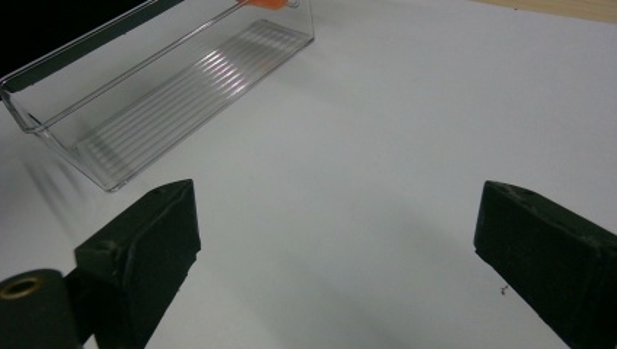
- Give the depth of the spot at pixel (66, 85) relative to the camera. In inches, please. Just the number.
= 14.4
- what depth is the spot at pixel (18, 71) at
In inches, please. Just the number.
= 9.9
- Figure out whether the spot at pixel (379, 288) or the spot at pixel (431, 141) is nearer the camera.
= spot at pixel (379, 288)
